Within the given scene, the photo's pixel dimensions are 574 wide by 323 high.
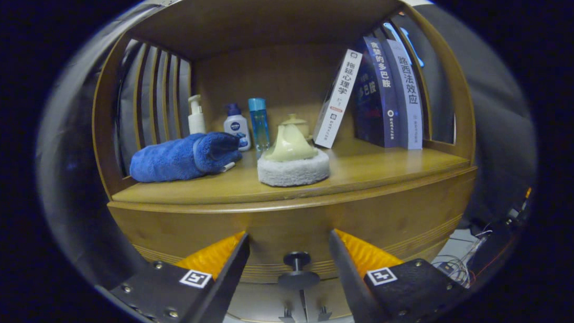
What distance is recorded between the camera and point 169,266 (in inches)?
2.42

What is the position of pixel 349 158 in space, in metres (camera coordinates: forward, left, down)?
(0.233, -0.089, -0.005)

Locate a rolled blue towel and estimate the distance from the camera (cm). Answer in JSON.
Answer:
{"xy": [182, 158], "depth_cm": 19.3}

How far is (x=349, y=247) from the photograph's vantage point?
0.348 ft

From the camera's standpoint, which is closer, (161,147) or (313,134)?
(161,147)

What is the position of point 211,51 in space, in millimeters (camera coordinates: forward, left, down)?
(376, 230, -386)

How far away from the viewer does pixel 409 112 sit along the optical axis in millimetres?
224

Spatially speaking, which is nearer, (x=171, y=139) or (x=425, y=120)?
(x=425, y=120)

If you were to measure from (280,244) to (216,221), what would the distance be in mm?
63

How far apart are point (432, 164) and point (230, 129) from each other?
41.4cm

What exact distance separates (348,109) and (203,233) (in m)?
0.473

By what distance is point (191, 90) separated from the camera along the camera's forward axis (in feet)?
1.371

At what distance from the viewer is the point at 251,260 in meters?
0.145

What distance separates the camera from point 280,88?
1.458ft

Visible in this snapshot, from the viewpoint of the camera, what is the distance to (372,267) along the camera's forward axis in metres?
0.074

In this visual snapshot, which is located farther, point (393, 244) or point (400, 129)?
point (400, 129)

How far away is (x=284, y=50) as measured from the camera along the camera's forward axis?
1.358ft

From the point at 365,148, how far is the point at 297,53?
384 mm

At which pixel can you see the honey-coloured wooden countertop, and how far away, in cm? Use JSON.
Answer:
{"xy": [370, 176], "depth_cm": 15.4}
